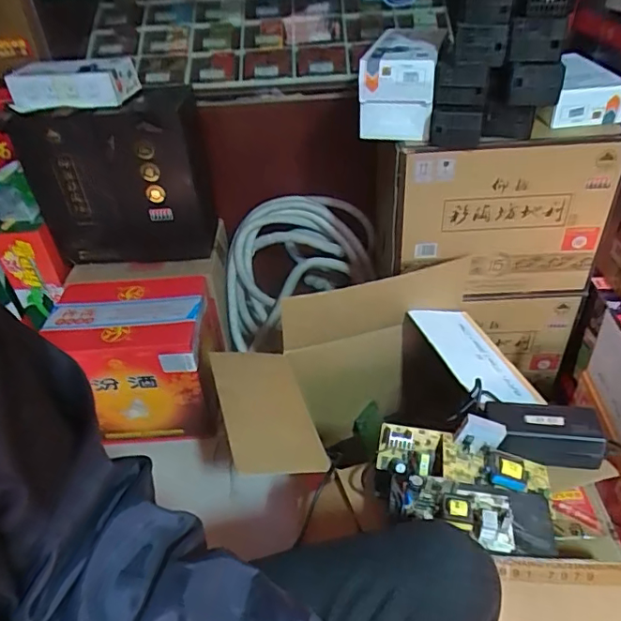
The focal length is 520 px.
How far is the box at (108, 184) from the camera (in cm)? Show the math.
Opposite edges: (0, 127), (201, 127)
Real span ≈ 44.8 cm
Span in pixels = 201 − 0 = 201 px
Distance = focal length × real span / span in pixels = 520 × 44.8 / 201 = 115.9 cm
